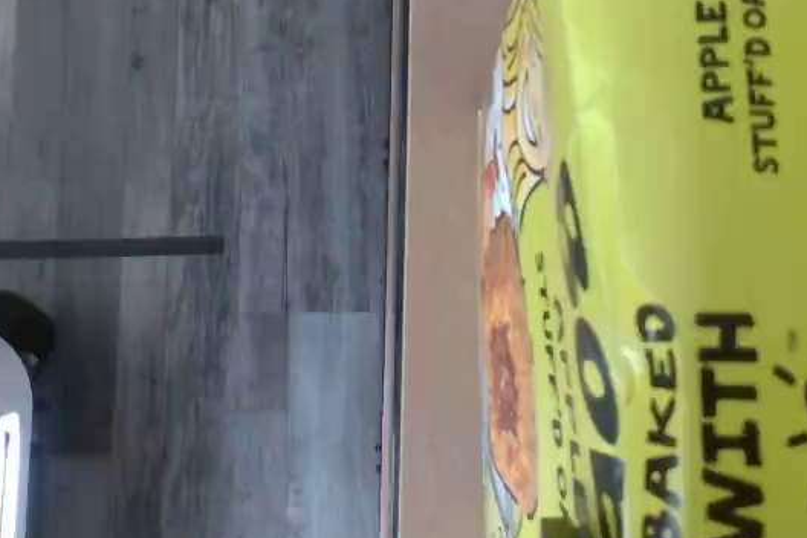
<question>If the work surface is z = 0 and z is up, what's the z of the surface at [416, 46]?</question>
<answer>0.0 cm</answer>
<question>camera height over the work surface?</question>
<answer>26.9 cm</answer>
